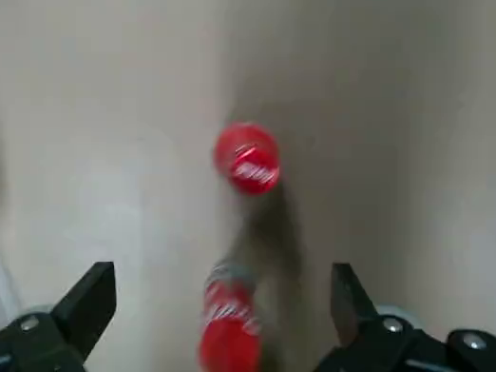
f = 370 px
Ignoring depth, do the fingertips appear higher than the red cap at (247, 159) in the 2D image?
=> no
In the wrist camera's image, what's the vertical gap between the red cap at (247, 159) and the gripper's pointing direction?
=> up: 37 millimeters
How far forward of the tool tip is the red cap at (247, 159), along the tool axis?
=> 62 millimeters
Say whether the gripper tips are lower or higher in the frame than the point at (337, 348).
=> higher
